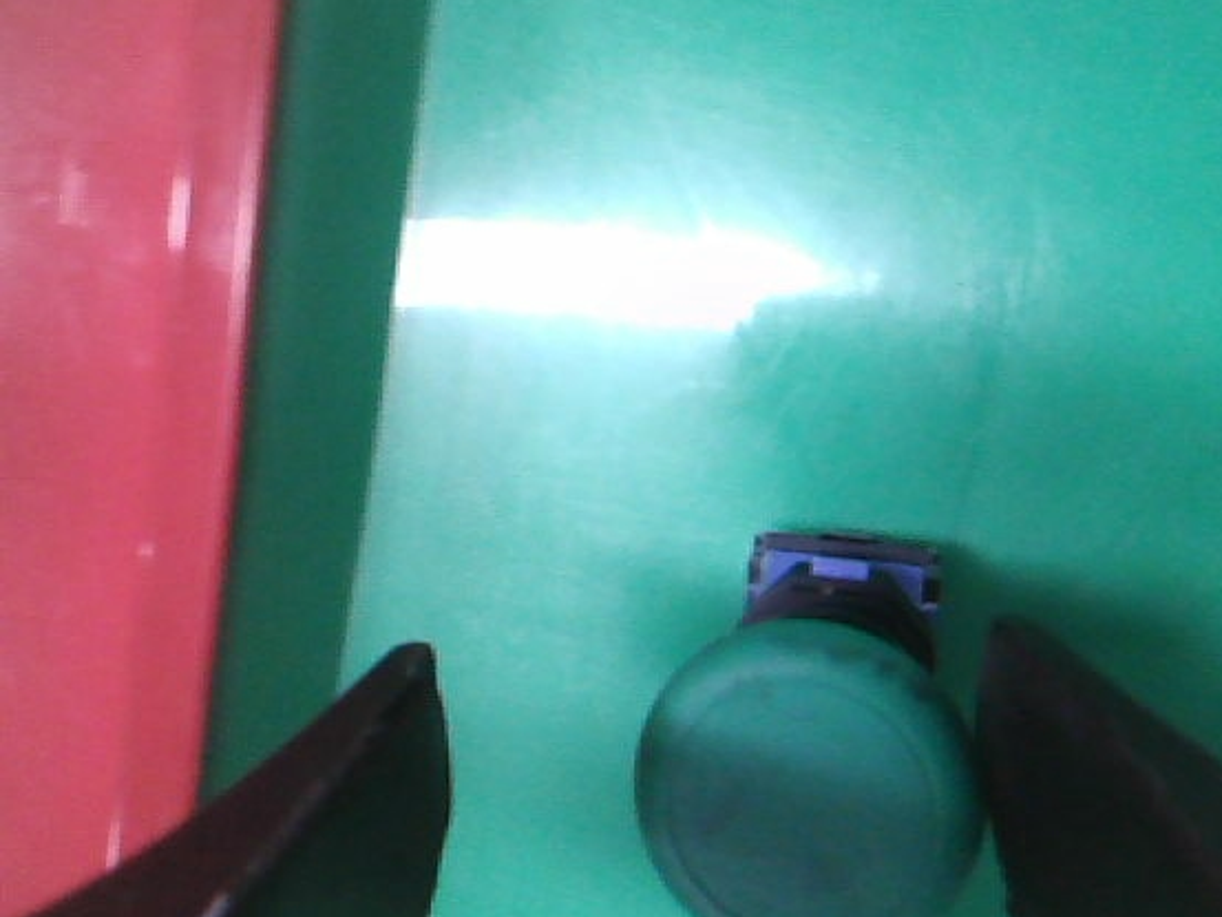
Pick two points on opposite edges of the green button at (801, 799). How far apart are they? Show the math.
Actual size ≈ 3.4 cm
Edge pixels: (691, 910), (927, 674)
Size in the image = √((927 − 691)² + (910 − 674)²) = 334 px
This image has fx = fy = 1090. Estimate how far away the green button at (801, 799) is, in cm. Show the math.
Distance from the camera = focal length × actual size ÷ size in the image = 1090 × 3.4 ÷ 334 = 11.1 cm
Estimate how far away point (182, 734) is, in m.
0.183
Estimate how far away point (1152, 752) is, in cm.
8.6
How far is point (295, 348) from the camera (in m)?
0.185
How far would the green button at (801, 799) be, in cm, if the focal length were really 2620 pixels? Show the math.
Distance from the camera = focal length × actual size ÷ size in the image = 2620 × 3.4 ÷ 334 = 26.7 cm
